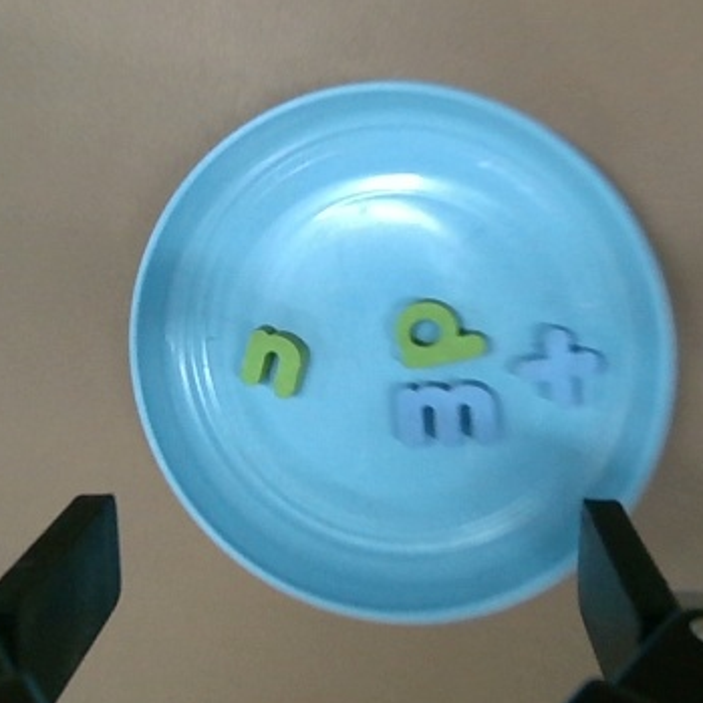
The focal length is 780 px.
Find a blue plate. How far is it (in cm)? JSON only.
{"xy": [401, 319], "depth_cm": 29.2}
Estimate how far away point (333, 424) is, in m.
0.306
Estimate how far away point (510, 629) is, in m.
0.311
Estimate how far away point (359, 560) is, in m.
0.301
